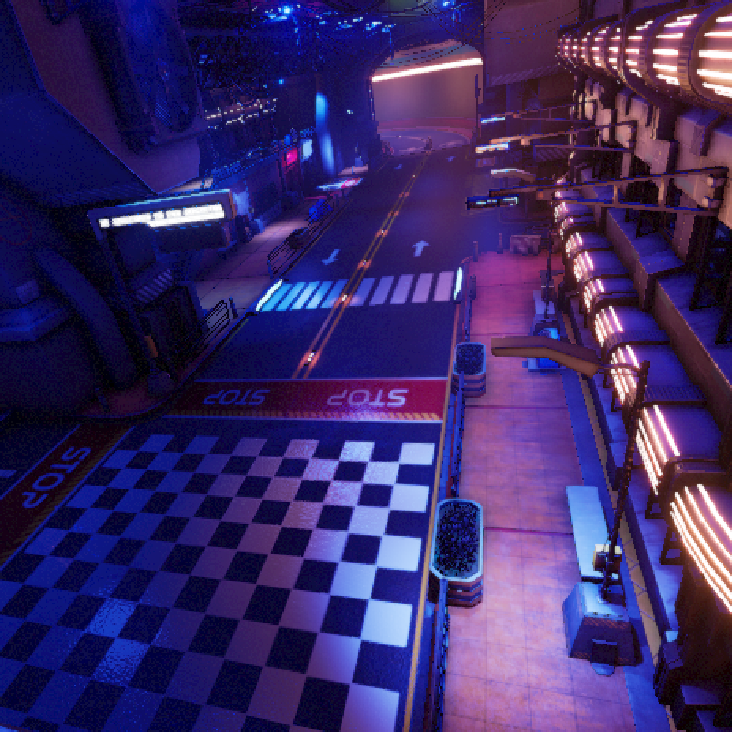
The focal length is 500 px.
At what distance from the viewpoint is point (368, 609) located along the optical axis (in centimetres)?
1068

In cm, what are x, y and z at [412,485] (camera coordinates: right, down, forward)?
(120, 330, 1388)

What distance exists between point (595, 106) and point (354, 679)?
1614cm

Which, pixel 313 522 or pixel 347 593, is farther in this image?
pixel 313 522

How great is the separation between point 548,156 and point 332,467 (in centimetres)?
2700

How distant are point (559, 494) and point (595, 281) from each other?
511cm

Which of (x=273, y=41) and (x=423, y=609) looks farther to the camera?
(x=273, y=41)

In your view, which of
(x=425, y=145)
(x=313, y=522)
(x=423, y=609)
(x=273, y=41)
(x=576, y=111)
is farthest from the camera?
(x=425, y=145)

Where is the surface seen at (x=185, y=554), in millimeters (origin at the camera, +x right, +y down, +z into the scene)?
(-4744, 4941, 12525)

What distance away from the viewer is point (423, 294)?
2545 cm

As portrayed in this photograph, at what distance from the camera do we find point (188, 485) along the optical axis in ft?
48.9

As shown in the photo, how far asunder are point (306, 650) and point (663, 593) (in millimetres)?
6785

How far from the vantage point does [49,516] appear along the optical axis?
14.4 meters

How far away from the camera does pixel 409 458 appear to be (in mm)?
14861

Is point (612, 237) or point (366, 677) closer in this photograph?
point (366, 677)

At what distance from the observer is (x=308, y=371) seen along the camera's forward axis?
66.2 ft

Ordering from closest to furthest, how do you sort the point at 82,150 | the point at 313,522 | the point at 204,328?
the point at 313,522, the point at 82,150, the point at 204,328

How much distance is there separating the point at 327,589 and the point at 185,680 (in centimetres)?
345

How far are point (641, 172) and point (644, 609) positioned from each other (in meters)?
9.35

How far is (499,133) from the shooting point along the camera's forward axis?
192 feet

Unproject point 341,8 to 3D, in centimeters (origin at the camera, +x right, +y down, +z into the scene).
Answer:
(-138, -1762, 2593)

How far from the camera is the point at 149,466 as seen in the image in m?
16.0

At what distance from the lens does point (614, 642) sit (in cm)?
897
